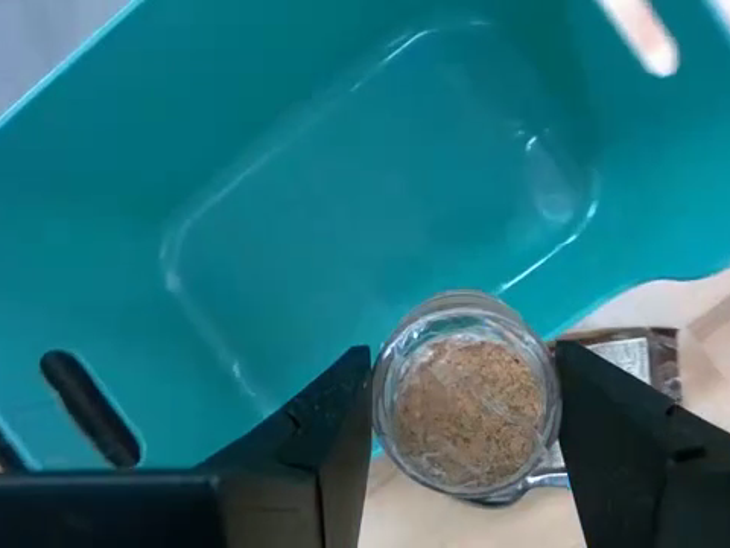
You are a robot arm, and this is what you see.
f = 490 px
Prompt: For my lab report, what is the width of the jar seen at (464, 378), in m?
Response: 0.036

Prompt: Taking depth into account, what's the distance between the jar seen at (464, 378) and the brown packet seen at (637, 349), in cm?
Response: 20.8

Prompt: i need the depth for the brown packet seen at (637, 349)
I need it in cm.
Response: 26.5

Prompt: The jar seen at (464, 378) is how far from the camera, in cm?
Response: 9.2

